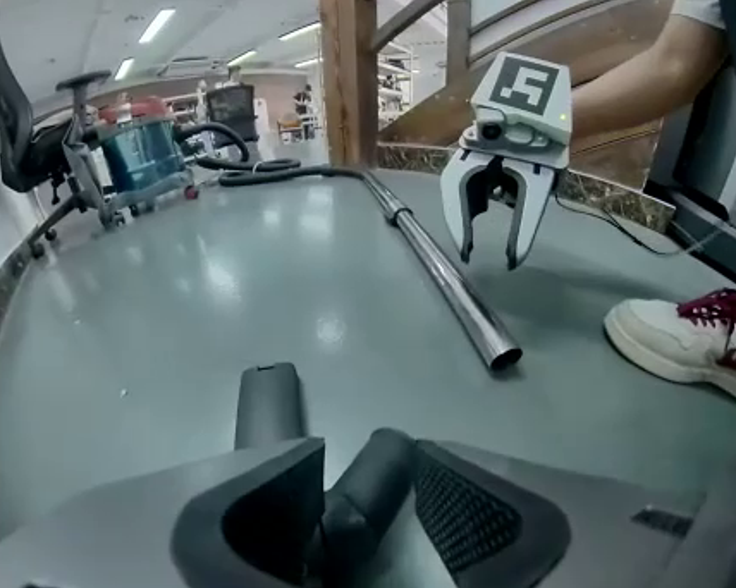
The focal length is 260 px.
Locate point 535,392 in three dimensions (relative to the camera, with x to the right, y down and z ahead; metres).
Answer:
(0.150, 0.086, 0.196)

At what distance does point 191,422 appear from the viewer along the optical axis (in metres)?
0.178

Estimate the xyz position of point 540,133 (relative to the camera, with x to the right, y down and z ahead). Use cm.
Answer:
(15.8, -15.2, 19.5)

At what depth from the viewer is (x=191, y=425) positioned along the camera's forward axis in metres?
0.175

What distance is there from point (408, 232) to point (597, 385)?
351mm

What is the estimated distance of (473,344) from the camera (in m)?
0.248

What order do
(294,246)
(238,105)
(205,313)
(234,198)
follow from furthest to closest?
(238,105) → (234,198) → (294,246) → (205,313)

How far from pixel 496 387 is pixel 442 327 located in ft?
0.284

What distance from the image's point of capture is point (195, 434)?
16.9 cm

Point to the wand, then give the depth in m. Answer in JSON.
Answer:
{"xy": [442, 274], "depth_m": 0.318}

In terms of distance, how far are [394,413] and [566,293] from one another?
31.4cm

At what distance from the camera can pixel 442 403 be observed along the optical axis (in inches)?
7.67

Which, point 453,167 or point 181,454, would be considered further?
point 453,167

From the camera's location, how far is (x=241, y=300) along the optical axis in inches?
12.62

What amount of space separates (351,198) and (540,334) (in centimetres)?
58.9

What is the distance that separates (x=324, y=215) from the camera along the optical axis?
1.921 ft

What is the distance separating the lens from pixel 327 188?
0.822 m

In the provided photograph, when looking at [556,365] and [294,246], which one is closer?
[556,365]
